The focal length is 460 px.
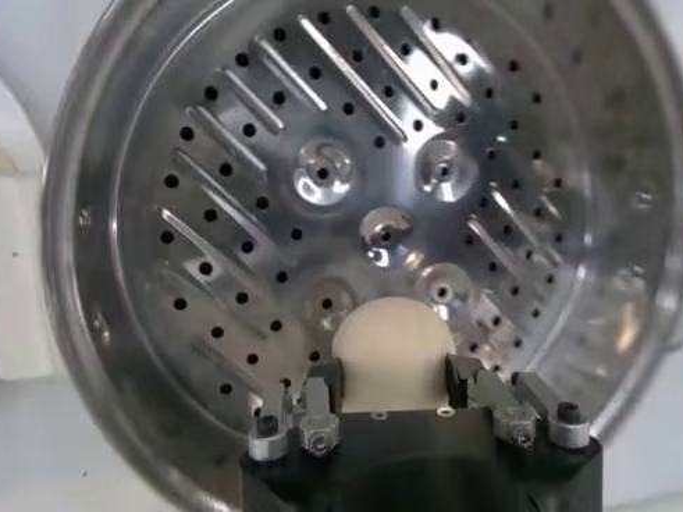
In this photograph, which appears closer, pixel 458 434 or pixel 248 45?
pixel 458 434

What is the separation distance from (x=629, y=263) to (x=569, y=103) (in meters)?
0.10

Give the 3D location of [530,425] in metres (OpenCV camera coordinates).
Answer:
(0.060, 0.054, 0.142)

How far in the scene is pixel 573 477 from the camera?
0.12m

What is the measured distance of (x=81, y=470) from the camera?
1.359ft

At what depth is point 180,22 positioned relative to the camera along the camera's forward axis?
0.20 metres

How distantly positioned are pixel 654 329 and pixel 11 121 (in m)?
0.43

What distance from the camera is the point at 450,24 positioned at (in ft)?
0.81

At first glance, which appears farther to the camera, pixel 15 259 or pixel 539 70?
pixel 539 70

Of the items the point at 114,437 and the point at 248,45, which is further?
the point at 248,45

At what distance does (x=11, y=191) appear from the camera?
18.7 cm

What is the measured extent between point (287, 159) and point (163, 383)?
13.1 centimetres

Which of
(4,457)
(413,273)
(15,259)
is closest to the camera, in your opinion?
(15,259)

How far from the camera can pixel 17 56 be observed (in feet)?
1.12

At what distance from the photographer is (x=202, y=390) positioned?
252mm

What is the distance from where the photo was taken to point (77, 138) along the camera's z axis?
17.6 cm

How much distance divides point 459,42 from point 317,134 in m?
0.09

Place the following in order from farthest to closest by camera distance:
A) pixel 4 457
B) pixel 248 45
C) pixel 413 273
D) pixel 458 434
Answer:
pixel 4 457 > pixel 413 273 > pixel 248 45 > pixel 458 434

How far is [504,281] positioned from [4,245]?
0.833 feet

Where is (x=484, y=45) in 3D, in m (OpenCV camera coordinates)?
(0.081, -0.118, 0.254)

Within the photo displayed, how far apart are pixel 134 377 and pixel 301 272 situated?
97 millimetres

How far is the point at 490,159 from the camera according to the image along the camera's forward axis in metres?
0.27

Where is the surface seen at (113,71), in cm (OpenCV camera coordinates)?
(-8.4, -6.8, 17.6)
